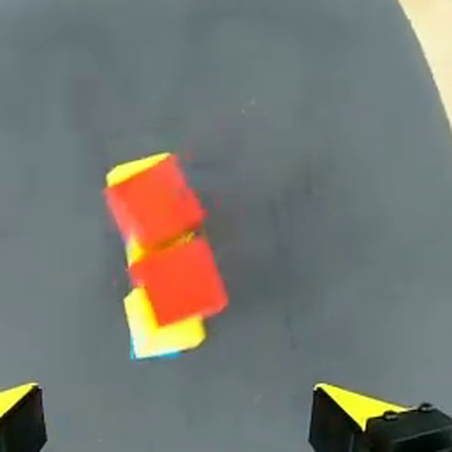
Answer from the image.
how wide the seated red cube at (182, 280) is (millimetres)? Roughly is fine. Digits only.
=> 28
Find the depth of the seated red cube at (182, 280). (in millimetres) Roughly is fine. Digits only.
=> 146
